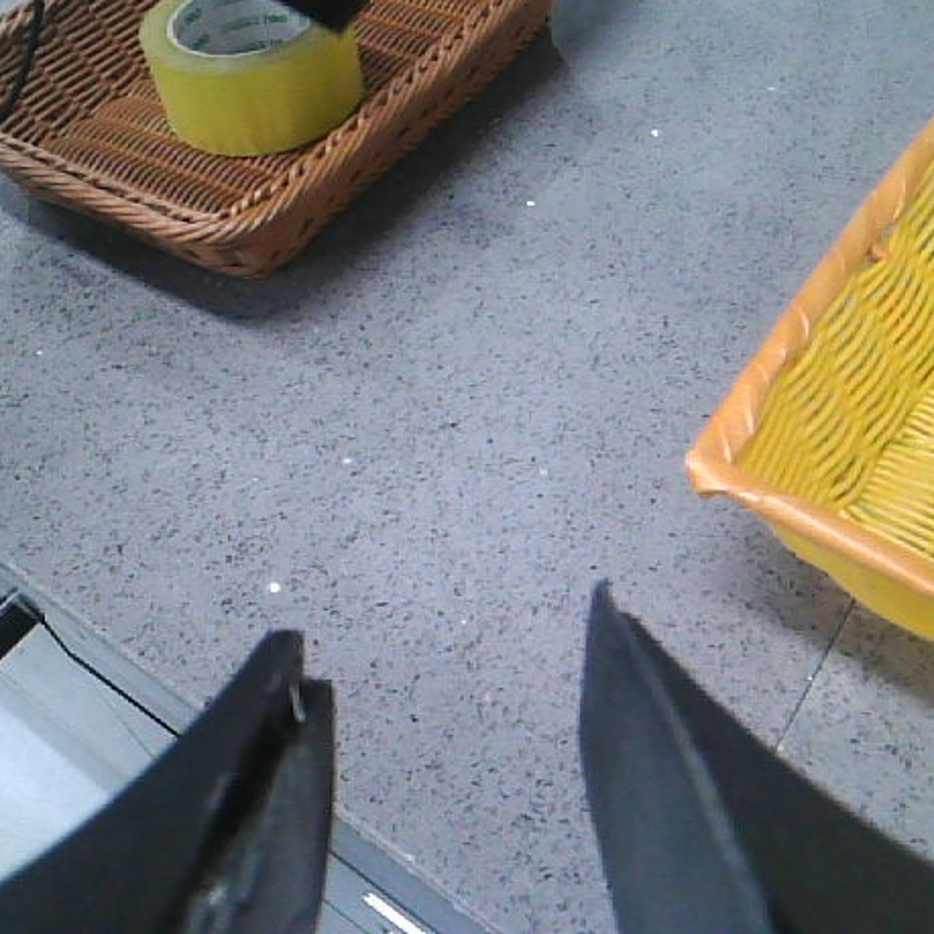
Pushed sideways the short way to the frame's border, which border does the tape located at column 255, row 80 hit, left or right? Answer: Left.
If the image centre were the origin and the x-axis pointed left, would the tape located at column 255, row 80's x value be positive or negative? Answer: Positive.
